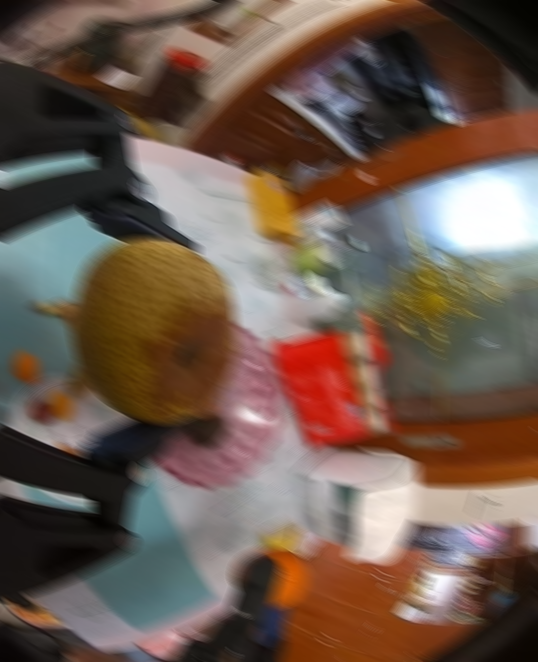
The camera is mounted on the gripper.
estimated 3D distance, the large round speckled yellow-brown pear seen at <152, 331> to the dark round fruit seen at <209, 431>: 35.7 centimetres
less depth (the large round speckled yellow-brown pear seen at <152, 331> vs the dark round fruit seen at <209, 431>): the large round speckled yellow-brown pear
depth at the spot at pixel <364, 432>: 52.8 centimetres
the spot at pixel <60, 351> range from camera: 28.8 centimetres
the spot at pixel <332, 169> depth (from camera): 158.5 centimetres
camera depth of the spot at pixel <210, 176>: 52.2 centimetres
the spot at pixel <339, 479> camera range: 48.9 centimetres
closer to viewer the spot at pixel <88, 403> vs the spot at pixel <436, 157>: the spot at pixel <88, 403>
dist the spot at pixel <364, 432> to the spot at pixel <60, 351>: 62.7 centimetres
